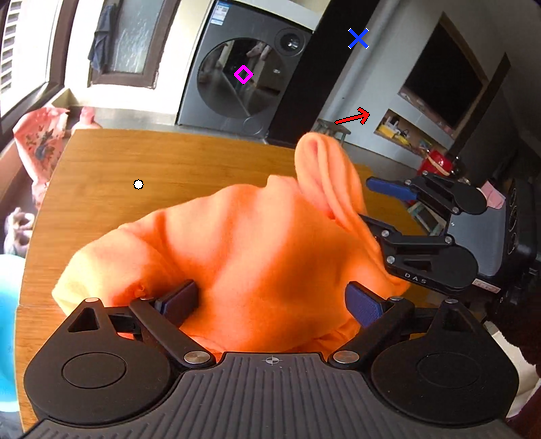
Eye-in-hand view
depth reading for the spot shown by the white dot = 0.9 ft
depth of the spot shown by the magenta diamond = 4.6 ft
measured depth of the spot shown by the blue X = 4.5 ft
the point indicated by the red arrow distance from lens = 7.2 ft
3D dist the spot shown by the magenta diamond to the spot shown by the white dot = 4.7 ft
